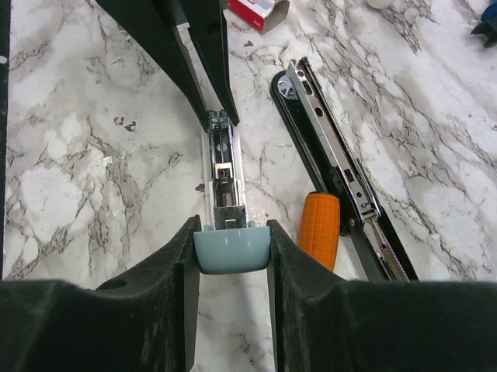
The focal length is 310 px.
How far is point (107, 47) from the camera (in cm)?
27.3
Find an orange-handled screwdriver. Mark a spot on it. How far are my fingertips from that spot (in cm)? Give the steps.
Where the fingertips would meet: at (238, 228), depth ≈ 14.9 cm
Orange-handled screwdriver: at (320, 225), depth ≈ 20.5 cm
Forward = object depth − fingertip depth = 20.5 − 14.9 = 5.6 cm
Right of the fingertips ≈ 5.3 cm
Down from the fingertips ≈ 0.5 cm
Distance = √(forward² + right² + down²) = √(5.6² + 5.3² + 0.5²) = 7.7 cm
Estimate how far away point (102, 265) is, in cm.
20.8
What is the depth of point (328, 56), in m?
0.29
